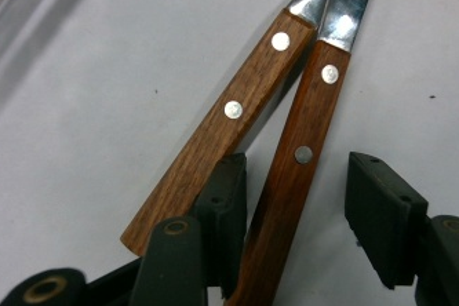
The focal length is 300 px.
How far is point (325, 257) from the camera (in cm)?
10.8
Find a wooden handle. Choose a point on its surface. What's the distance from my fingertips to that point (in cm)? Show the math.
Where the fingertips would meet: at (300, 173), depth ≈ 11.2 cm
Wooden handle: at (277, 214), depth ≈ 9.8 cm
Ahead = object depth - fingertip depth = 9.8 - 11.2 = -1.4 cm
Right of the fingertips ≈ -0.9 cm
Down from the fingertips ≈ 1.3 cm
Distance = √(ahead² + right² + down²) = √((-1.4)² + (-0.9)² + 1.3²) = 2.1 cm
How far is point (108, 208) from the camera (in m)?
0.110
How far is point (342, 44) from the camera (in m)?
0.098
